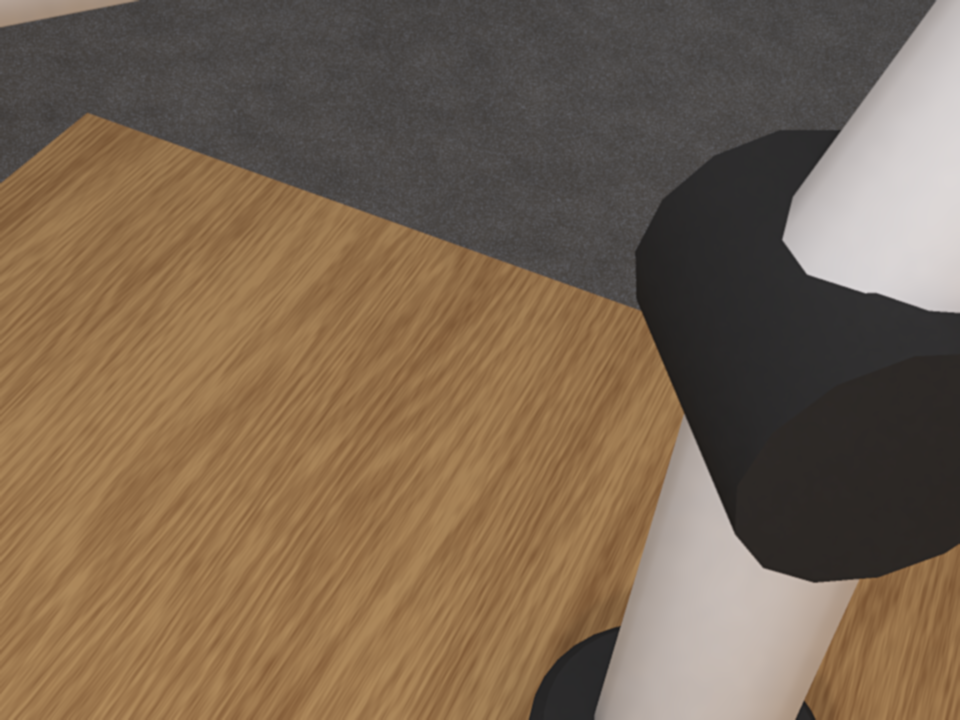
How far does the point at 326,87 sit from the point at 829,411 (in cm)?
168.5

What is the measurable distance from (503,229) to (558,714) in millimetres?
1316

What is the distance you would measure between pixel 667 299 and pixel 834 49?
6.300 ft

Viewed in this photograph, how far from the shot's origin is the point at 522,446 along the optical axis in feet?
1.882

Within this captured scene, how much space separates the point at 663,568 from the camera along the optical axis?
373mm

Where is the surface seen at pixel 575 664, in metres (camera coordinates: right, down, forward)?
(0.030, 0.095, 0.457)

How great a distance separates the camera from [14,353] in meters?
0.578

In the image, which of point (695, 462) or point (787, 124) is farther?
point (787, 124)

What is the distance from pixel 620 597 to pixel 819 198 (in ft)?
0.815

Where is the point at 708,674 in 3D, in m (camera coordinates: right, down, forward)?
(0.059, 0.081, 0.377)

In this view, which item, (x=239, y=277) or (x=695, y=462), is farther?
(x=239, y=277)

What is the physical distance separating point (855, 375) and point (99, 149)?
481 millimetres

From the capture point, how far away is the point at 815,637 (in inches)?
14.55

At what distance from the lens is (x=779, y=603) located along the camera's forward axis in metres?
0.354

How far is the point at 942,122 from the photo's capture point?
281 millimetres

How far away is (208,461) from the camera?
549 millimetres

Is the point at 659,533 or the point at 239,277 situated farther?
the point at 239,277

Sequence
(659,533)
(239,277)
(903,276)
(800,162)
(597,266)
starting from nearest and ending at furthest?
(903,276) → (800,162) → (659,533) → (239,277) → (597,266)

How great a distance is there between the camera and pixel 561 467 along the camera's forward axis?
56.8 cm

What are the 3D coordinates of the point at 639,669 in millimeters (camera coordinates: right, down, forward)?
(43, 84, 398)

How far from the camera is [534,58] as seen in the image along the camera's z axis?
2.027 meters

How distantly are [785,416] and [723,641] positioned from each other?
0.097 m

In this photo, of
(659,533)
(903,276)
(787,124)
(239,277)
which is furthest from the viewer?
(787,124)
